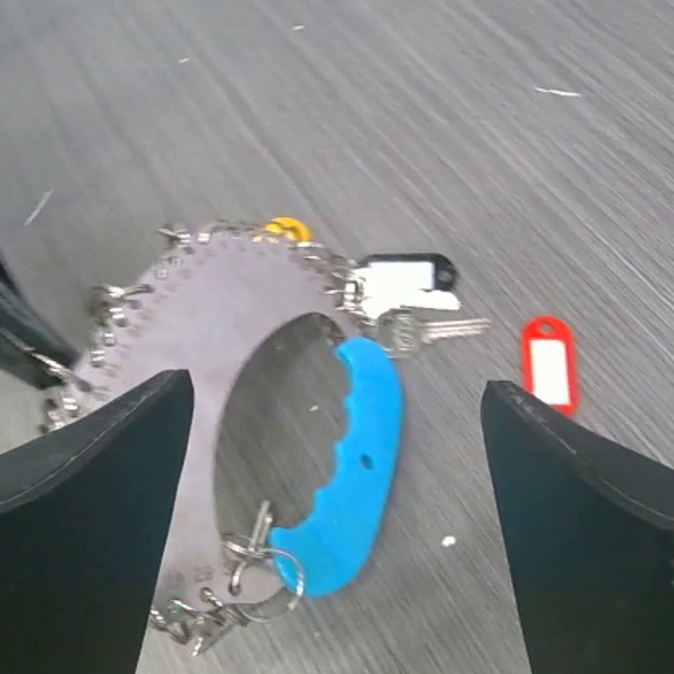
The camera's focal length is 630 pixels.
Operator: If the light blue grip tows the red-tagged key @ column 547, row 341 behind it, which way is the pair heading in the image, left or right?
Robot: Left.
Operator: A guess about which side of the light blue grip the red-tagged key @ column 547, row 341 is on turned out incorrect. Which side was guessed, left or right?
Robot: Left.
